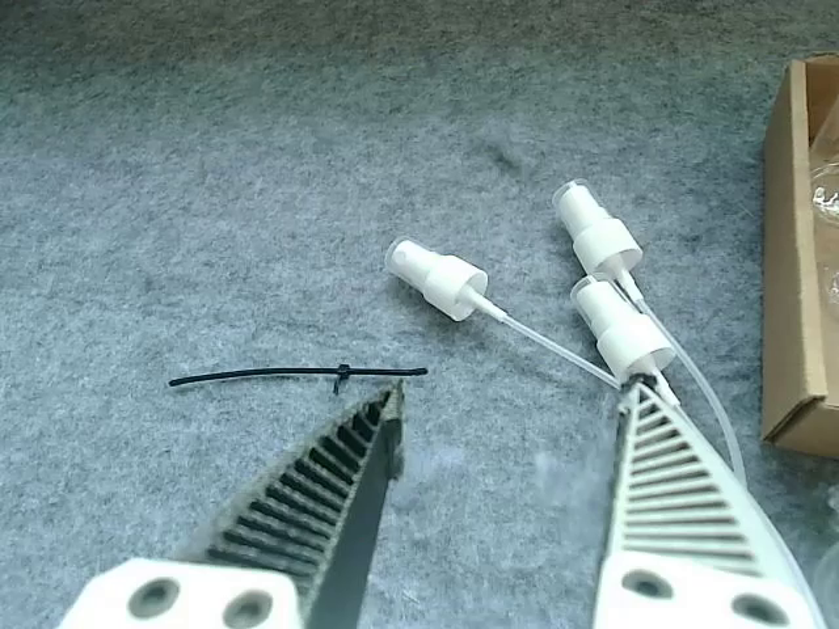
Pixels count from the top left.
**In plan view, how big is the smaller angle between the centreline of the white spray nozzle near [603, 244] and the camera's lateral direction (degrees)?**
66

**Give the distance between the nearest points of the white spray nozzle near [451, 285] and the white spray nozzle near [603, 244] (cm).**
3.6

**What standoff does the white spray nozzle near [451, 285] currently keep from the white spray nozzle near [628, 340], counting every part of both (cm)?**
2.7

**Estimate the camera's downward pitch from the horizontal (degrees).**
58

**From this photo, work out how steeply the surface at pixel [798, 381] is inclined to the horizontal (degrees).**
88

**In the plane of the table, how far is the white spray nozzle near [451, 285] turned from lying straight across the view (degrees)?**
35

